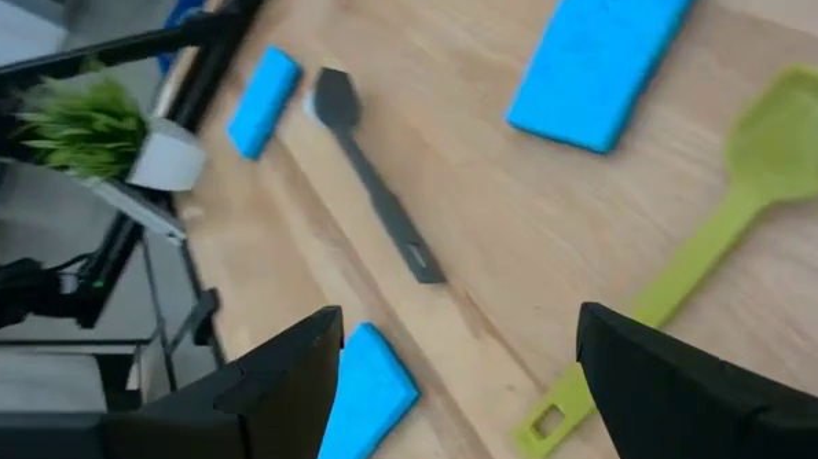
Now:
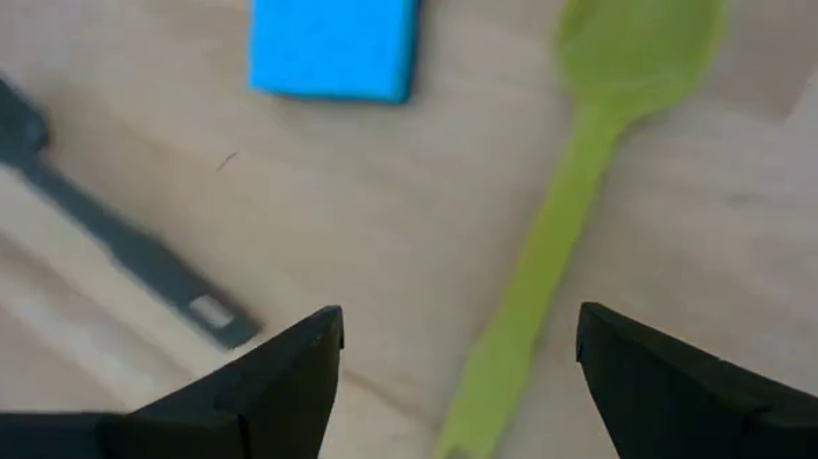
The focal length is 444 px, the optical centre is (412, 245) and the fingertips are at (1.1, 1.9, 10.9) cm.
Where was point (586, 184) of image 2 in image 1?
[721, 238]
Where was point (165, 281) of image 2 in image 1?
[396, 227]
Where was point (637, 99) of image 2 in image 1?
[777, 185]
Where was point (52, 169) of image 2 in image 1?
[352, 140]
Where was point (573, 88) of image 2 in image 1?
[732, 169]
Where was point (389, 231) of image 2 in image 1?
[562, 240]
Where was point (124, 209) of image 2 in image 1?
[383, 176]
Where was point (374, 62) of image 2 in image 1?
[593, 122]
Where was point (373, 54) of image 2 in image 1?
[594, 116]
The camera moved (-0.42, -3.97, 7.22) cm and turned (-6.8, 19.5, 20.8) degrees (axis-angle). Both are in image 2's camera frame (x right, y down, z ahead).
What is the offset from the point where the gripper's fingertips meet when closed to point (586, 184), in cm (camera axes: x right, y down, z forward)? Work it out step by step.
In image 1: (721, 238)
Lens distortion: small
Corrected for the turn = (721, 238) rotated by (6.8, -19.5, -20.8) degrees = (513, 120)
Shift in x = 513 - 586 = -73 px
Pixels from centre = 513 - 412 = 101 px
Depth = (focal length * move right - pixels from centre * move ahead) / shift = (444 * (-0.42) - 101 * 7.22) / (-73) = (-186.48 - 729.22) / (-73) = -915.7 / (-73) = 12.5 cm
Right of the camera = (x - centre x) * depth / focal length = (586 - 412) * 12.5 / 444 = 4.9 cm
Down from the camera = (y - centre y) * depth / focal length = (184 - 245) * 12.5 / 444 = -1.7 cm
Offset = (right, down, depth) - fingertips = (4.9, -1.7, 12.5) - (1.1, 1.9, 10.9) = (3.8, -3.6, 1.6) cm
Would the fingertips close on that exact spot? no
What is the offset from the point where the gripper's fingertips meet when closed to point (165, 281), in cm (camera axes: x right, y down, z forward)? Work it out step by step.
In image 1: (396, 227)
Lens distortion: small
Corrected for the turn = (396, 227) rotated by (6.8, -19.5, -20.8) degrees = (223, 208)
Shift in y = 208 - 281 = -73 px
Pixels from centre = 208 - 245 = -37 px
Depth = (focal length * move down - pixels from centre * move ahead) / shift = (444 * (-3.97) - (-37) * 7.22) / (-73) = (-1762.68 - (-267.14)) / (-73) = -1495.54 / (-73) = 20.5 cm
Right of the camera ~ -11.6 cm
Down from the camera ~ 1.6 cm
Offset = (right, down, depth) - fingertips = (-11.6, 1.6, 20.5) - (1.1, 1.9, 10.9) = (-12.7, -0.3, 9.6) cm
Would the fingertips close on that exact spot? no
